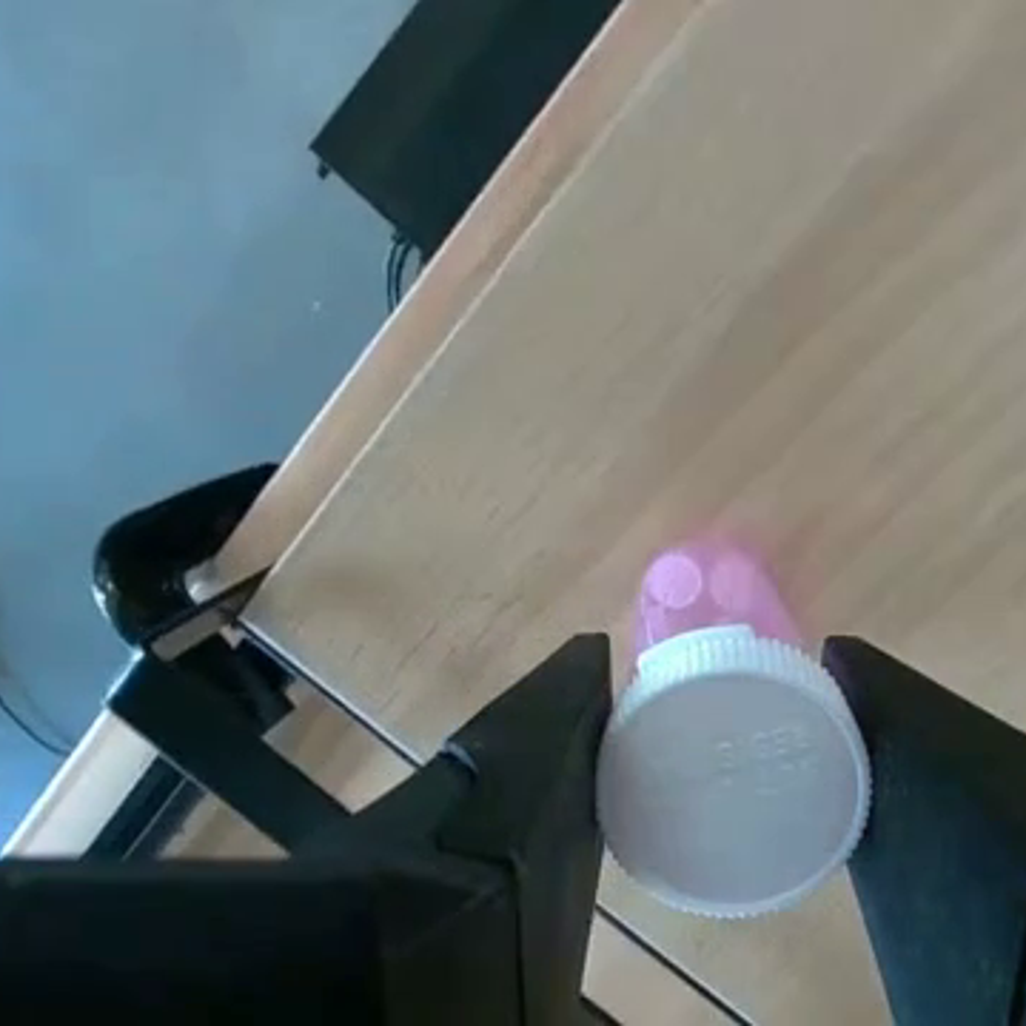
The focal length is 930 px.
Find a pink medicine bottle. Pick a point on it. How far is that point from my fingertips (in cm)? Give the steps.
Where the fingertips would meet: at (732, 681), depth ≈ 11.0 cm
Pink medicine bottle: at (719, 739), depth ≈ 8.7 cm
Forward = object depth - fingertip depth = 8.7 - 11.0 = -2.3 cm
Right of the fingertips ≈ -0.3 cm
Down from the fingertips ≈ 0.2 cm
Straight-line distance = √(forward² + right² + down²) = √((-2.3)² + (-0.3)² + 0.2²) = 2.3 cm
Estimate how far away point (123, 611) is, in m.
0.159
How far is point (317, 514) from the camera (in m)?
0.150
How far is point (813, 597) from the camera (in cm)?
14.5
